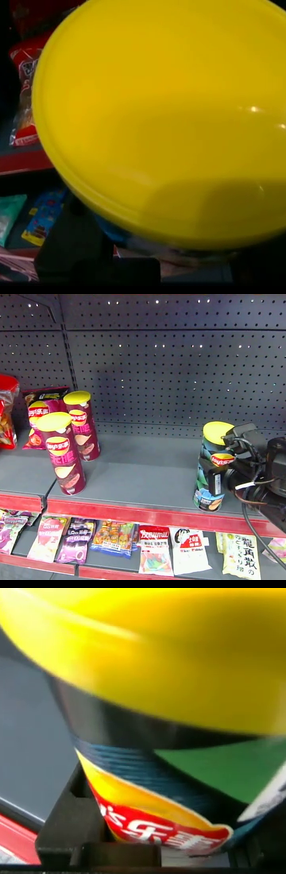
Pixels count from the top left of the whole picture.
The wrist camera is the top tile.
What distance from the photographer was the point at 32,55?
57.4 cm

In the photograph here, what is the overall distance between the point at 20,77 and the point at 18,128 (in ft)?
0.394

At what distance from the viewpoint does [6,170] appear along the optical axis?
54.9 cm

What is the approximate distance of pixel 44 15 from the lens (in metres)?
0.617

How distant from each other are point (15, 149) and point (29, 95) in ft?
0.388

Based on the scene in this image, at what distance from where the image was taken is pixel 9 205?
991 mm

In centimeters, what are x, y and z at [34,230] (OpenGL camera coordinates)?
(-36.4, -29.3, -86.3)

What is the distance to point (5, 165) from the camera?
54.9 centimetres

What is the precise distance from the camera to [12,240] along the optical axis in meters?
0.896

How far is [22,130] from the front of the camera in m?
0.542

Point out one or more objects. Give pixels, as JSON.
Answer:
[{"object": "round yellow-lidded can", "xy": [193, 119]}]

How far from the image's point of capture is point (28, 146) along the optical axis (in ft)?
1.769

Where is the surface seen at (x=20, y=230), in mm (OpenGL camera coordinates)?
(-438, -311, -915)
